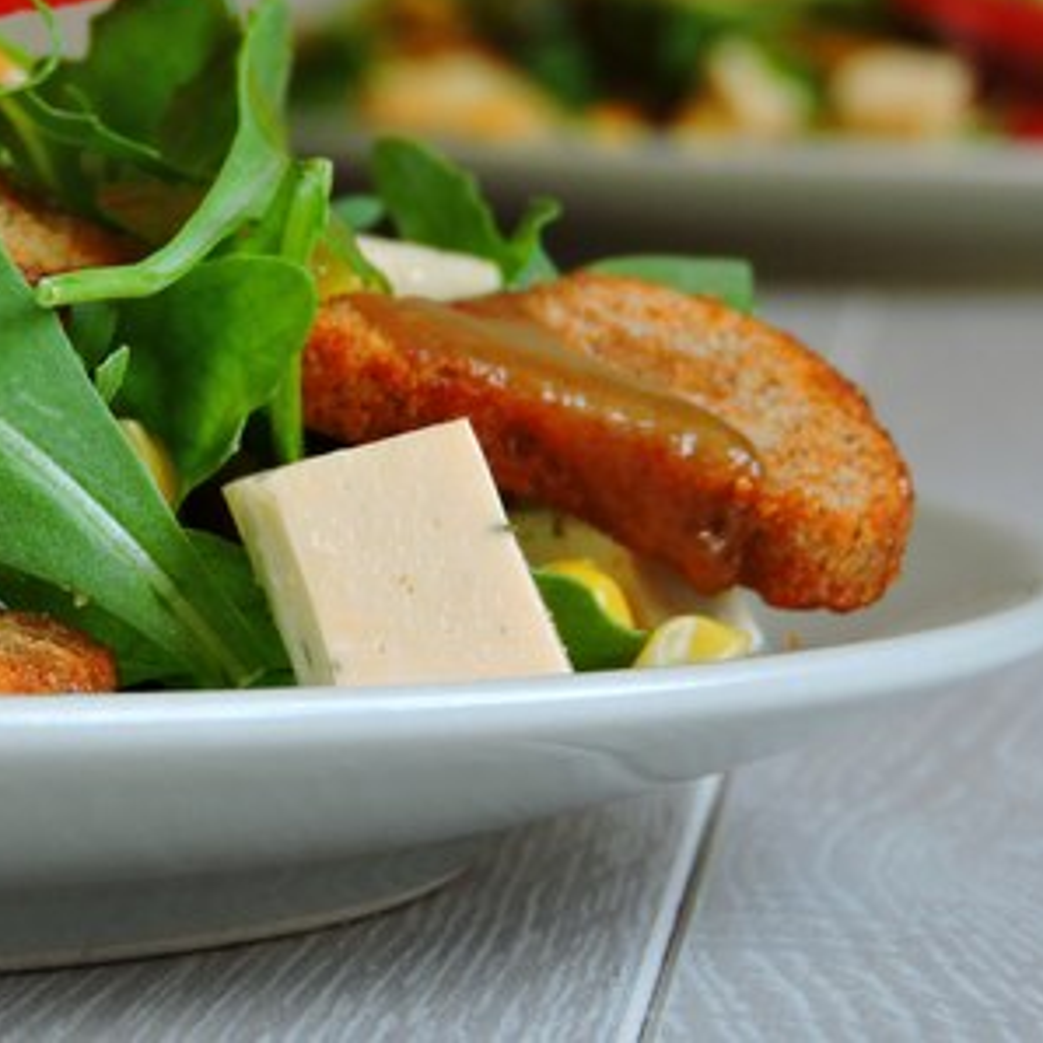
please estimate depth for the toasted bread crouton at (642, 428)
36.6 centimeters.
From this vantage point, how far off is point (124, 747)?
30.0 centimeters.
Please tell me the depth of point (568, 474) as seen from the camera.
36.7 centimeters.
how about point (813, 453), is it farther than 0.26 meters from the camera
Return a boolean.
True
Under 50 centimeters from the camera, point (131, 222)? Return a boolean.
True
